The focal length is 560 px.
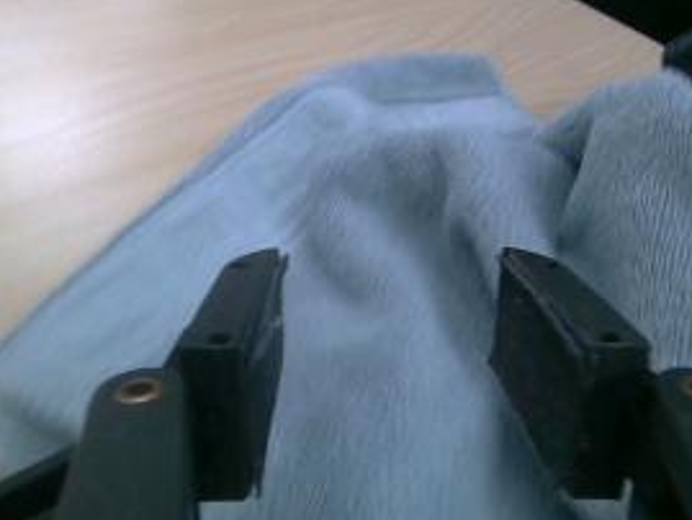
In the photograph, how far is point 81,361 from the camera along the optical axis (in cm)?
17.9

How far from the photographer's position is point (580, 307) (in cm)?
8.2

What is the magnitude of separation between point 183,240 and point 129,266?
0.024 m

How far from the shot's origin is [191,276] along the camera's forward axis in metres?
0.212

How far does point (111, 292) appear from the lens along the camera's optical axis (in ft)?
0.658

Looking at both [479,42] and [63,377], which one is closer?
[63,377]

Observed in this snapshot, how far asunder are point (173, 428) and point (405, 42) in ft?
1.290

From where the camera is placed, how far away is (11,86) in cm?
26.8

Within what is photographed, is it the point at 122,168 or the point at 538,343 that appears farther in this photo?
the point at 122,168

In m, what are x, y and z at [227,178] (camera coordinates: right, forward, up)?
(-0.054, 0.252, 0.037)

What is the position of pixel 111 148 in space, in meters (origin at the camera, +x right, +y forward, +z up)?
(-0.108, 0.256, 0.052)

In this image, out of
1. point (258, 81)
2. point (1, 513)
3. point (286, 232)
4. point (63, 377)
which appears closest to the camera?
point (1, 513)

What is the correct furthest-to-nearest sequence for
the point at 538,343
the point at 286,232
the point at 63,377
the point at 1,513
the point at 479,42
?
1. the point at 479,42
2. the point at 286,232
3. the point at 63,377
4. the point at 538,343
5. the point at 1,513

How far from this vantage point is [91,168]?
243 millimetres

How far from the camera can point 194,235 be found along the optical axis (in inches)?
8.92

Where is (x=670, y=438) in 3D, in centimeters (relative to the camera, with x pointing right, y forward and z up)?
(3.5, 6.1, -2.0)

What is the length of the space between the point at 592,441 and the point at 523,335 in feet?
0.068

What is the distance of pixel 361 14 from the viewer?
1.381 feet

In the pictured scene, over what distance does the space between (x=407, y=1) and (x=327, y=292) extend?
34.2cm

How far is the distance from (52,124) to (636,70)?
0.462m

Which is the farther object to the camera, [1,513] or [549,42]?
[549,42]

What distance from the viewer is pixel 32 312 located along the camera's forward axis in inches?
7.45

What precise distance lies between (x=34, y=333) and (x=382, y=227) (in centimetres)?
13.1
